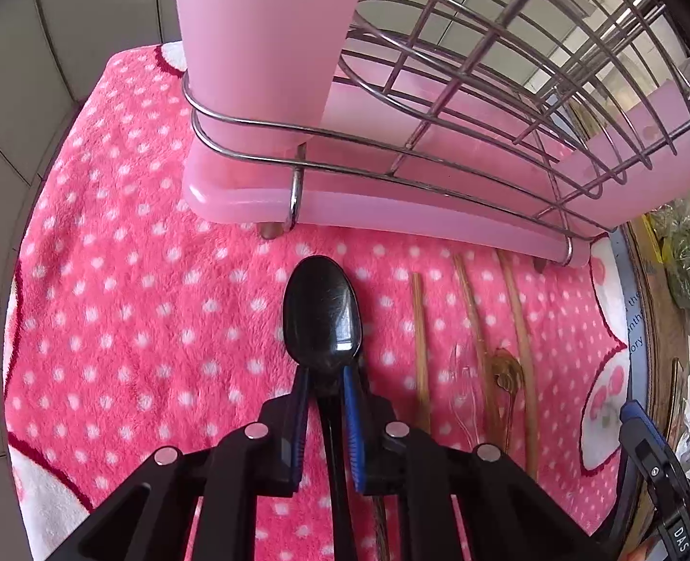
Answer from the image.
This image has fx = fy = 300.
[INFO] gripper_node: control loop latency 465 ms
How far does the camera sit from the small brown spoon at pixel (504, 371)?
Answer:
It's about 6.0 inches away.
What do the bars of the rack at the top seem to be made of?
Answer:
Shiny metal wire.
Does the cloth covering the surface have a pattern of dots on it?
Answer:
Yes, it does.
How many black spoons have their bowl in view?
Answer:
There is one black spoon bowl in view.
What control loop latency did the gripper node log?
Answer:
The gripper node logged a control loop latency of 465 ms.
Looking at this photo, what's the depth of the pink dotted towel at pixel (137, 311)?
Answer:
Depth: 4.4 inches.
